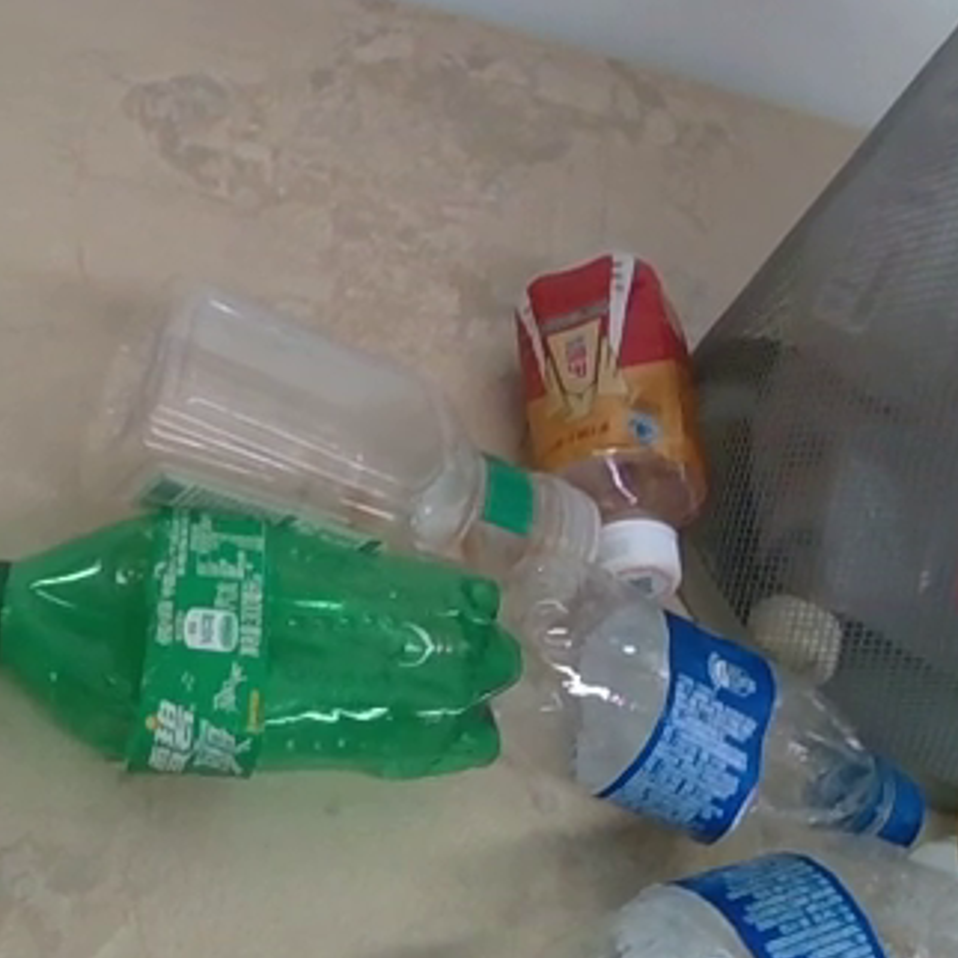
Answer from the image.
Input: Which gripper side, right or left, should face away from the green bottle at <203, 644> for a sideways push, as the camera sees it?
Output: right
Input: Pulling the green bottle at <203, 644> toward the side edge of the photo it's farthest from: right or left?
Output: right
